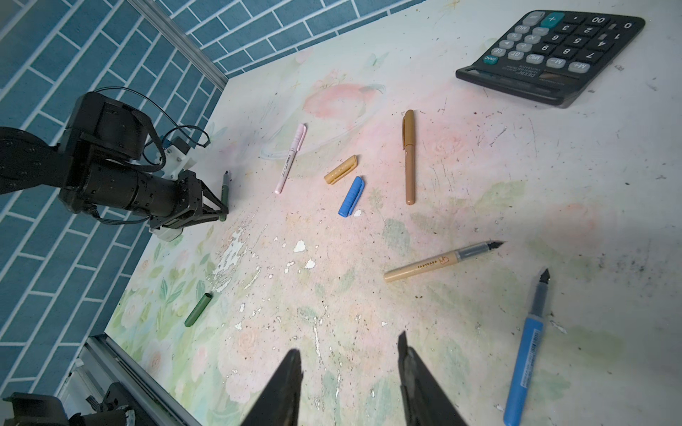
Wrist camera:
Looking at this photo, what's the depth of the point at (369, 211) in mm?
About 324 millimeters

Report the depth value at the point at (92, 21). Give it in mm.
About 535 millimeters

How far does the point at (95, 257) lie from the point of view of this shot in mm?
About 557 millimeters

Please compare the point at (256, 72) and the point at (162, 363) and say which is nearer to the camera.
The point at (162, 363)

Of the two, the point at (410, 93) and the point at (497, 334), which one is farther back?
The point at (410, 93)

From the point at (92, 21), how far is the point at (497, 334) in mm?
About 924 millimeters

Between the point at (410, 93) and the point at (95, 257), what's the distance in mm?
About 756 millimeters

